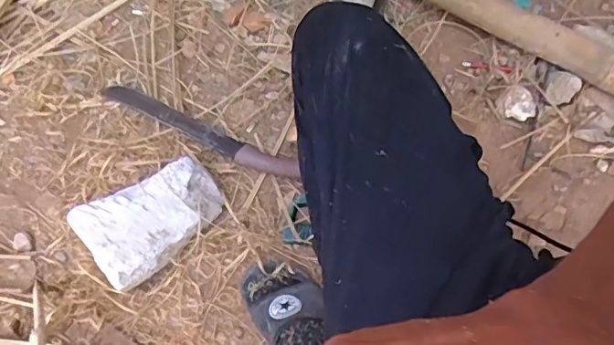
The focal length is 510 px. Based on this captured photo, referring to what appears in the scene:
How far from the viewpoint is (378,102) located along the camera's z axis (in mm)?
475

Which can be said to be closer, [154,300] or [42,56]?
[154,300]

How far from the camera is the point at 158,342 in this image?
72.7 centimetres

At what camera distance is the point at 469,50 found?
91.7cm

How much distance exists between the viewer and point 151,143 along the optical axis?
2.811 feet

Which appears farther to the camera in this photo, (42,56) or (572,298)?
(42,56)

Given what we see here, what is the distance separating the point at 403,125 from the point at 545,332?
301mm

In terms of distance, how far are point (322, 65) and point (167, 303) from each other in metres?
0.452

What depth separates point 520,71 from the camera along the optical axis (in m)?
0.882

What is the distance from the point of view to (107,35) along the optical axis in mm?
973

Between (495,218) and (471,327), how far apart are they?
11.38 inches

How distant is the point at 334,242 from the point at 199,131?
48.0cm

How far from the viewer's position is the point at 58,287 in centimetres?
76.8

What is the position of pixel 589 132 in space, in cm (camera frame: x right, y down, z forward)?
(45.3, -6.4, 81.3)

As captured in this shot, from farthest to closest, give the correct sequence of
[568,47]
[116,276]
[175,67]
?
[175,67] → [568,47] → [116,276]

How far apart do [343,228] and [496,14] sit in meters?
0.590

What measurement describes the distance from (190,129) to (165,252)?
0.228 m

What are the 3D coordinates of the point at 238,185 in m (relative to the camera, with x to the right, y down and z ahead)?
(-0.110, 0.021, 0.819)

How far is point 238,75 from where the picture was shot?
0.923m

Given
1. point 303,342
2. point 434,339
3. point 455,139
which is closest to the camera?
point 434,339

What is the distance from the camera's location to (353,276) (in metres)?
0.426

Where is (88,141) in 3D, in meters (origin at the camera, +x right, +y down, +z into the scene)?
(-0.365, -0.053, 0.847)

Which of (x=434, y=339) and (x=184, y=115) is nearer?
(x=434, y=339)
